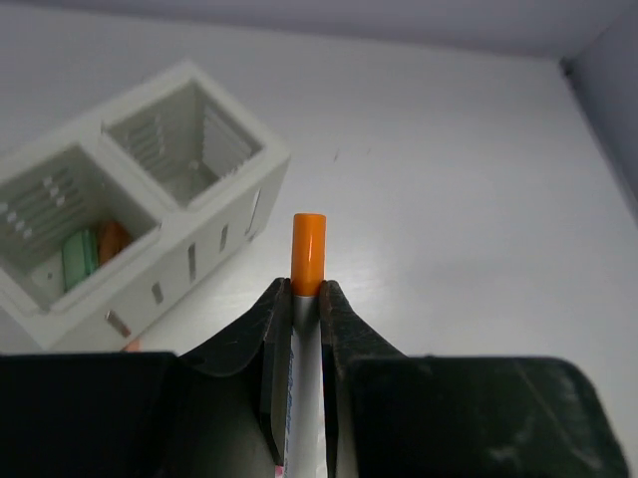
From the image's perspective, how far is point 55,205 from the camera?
0.852ft

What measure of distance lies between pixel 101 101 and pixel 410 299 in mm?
382

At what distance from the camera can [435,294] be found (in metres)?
0.428

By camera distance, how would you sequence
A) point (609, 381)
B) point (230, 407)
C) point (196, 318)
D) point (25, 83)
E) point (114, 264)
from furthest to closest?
1. point (609, 381)
2. point (25, 83)
3. point (196, 318)
4. point (114, 264)
5. point (230, 407)

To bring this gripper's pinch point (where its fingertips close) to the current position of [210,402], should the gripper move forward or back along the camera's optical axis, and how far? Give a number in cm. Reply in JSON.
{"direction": "back", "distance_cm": 10.1}

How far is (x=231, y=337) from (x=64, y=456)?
0.060m

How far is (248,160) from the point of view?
27.0 centimetres

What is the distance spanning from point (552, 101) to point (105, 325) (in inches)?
28.45

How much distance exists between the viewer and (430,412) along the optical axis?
0.031m

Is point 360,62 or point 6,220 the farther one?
point 360,62

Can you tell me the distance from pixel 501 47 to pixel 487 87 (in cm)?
7.1

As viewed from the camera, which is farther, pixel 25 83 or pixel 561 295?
pixel 561 295

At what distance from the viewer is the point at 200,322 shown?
343 mm

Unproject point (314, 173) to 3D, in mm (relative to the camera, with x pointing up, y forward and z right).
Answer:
(80, 442, -8)

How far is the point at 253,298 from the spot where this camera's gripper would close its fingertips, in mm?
227

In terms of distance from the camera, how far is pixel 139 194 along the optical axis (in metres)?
0.237

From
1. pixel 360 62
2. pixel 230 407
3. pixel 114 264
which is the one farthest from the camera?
pixel 360 62

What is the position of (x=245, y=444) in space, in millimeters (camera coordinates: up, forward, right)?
(-34, 65, -13)

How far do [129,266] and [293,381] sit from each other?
0.435 ft

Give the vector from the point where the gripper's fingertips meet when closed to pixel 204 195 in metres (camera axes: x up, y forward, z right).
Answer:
(0.048, 0.100, -0.069)

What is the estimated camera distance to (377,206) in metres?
0.451

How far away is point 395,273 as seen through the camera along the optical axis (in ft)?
1.390

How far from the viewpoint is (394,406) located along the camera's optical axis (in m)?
0.031

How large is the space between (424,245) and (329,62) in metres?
0.278

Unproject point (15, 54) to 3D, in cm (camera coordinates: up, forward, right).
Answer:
(19.2, 38.9, -30.9)

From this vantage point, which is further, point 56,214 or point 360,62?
point 360,62

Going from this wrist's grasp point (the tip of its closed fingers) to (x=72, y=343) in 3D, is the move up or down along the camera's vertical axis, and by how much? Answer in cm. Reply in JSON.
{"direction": "down", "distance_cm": 3.8}
